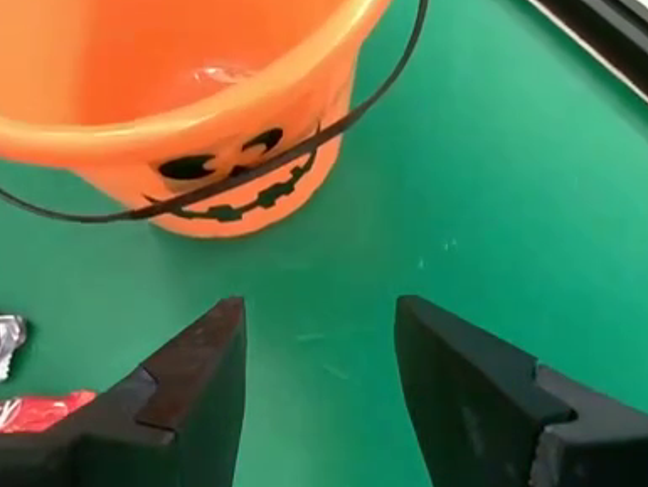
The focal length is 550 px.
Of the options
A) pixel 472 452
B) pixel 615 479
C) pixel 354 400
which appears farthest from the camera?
pixel 354 400

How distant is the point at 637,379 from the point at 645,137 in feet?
0.37

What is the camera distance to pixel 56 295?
0.26 m

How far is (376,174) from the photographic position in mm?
266

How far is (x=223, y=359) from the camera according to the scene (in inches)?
3.05

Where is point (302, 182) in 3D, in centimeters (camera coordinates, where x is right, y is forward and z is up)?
(-0.9, 21.6, 2.4)

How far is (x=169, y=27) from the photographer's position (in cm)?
25.5

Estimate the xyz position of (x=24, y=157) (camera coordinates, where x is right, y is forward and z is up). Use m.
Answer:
(-0.075, 0.130, 0.021)

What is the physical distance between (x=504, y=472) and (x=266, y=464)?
0.557 feet

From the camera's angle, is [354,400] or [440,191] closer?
[354,400]

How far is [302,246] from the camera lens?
0.26 m

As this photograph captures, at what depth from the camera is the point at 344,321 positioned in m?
0.24

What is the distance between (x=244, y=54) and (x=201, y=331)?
21.4cm

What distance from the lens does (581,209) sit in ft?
0.83

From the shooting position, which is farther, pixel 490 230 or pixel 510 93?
pixel 510 93

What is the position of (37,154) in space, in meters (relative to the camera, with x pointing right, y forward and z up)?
(-0.071, 0.129, 0.022)

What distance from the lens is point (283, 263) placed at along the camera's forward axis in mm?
253

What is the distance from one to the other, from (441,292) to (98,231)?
0.17 m

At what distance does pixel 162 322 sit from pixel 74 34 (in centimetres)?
13.3

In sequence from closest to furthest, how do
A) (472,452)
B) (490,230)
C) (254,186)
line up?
(472,452)
(254,186)
(490,230)

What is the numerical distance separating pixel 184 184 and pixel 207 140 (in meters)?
0.04

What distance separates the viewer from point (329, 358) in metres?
0.23

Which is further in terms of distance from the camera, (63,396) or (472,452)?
(63,396)
